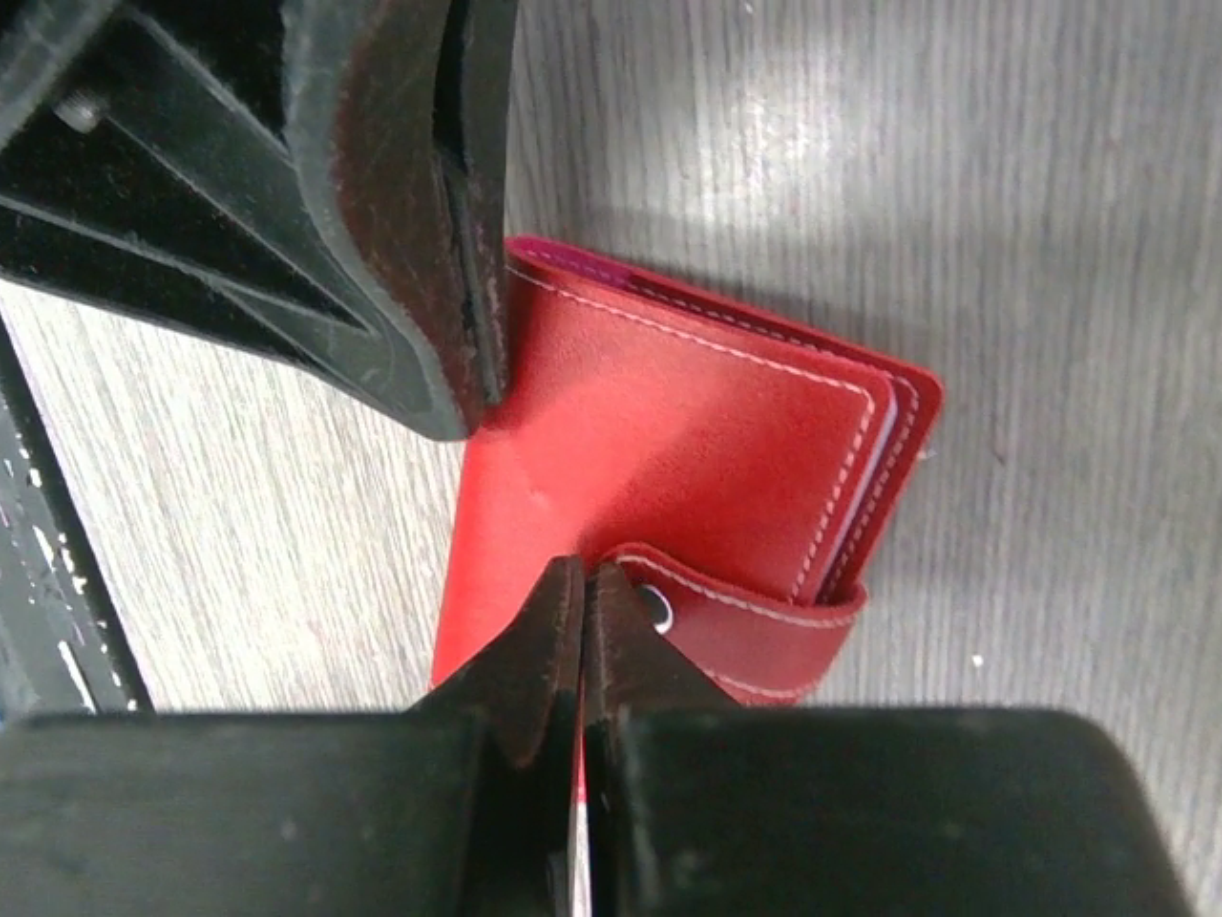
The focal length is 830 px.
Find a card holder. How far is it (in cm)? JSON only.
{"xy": [695, 447], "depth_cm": 13.5}
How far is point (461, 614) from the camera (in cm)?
17.1
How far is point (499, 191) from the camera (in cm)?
10.9
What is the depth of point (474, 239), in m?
0.11
